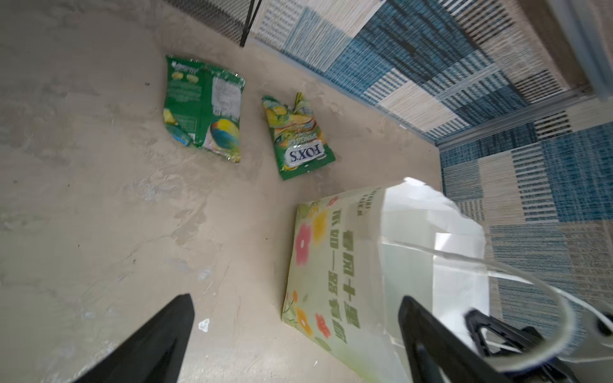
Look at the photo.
The paper bag at (318, 248) is fixed in place; which horizontal direction should the label-side green packet be shifted to reach it? Return JSON.
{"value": "right"}
So the gripper's too far from the label-side green packet — which way should it move in the image, up or down? Return JSON.
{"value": "up"}
